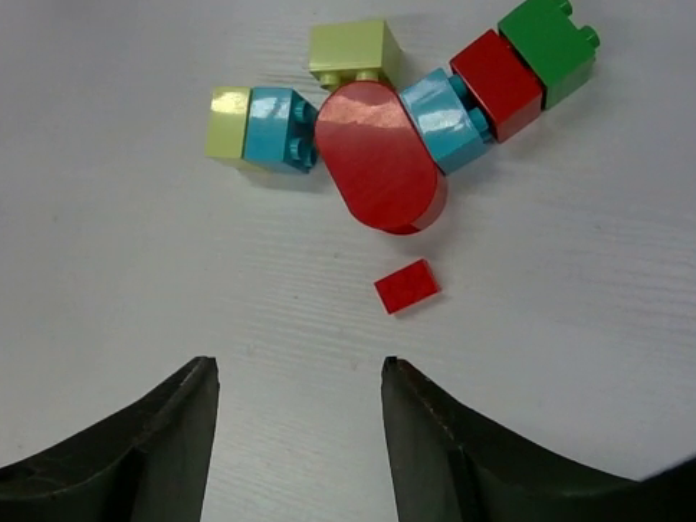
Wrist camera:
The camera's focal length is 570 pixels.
Q1. Which direction, left or right, should a viewer glance to move from the yellow-green brick at x=348, y=52 over to the green four-stud brick at x=558, y=52 in this picture?
(a) left (b) right
A1. b

Q2. If a horizontal line swept up the image from its bottom edge, which would it touch first, the red half-round at x=374, y=153 or the green four-stud brick at x=558, y=52?
(a) the red half-round (b) the green four-stud brick
A2. a

Q3. If the picture were reflected across its vertical centre line, is the green four-stud brick at x=558, y=52 then to the right or left of the red half-round at x=374, y=153?
(a) left (b) right
A3. a

